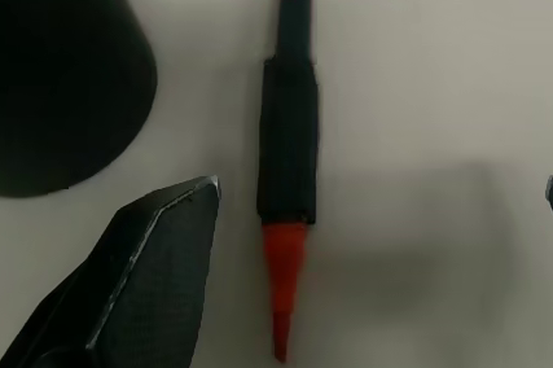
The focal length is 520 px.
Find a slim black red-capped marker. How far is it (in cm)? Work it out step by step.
Position in the image: (290, 86)
Opposite edges: (261, 119), (318, 121)
Size in pixels = sqrt((318 - 261)^2 + (121 - 119)^2) = 57 px
Actual size: about 1.4 cm
Depth = focal length * actual size / size in pixels = 520 * 1.4 / 57 = 12.8 cm
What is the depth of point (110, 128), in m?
0.124
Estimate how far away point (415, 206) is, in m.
0.123
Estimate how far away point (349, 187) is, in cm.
12.5
